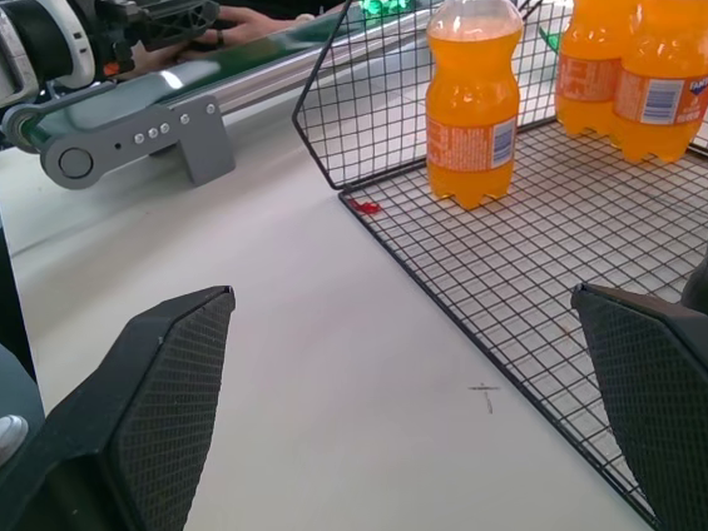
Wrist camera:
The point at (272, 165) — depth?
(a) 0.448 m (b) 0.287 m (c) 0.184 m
(a)

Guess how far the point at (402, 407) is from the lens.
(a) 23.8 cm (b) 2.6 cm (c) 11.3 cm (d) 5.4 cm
(a)

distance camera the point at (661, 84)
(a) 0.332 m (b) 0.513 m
(a)

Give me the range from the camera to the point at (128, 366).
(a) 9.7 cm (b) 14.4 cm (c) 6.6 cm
(c)

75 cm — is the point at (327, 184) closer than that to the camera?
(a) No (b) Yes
(b)

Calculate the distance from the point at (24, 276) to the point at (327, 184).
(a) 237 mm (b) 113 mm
(a)

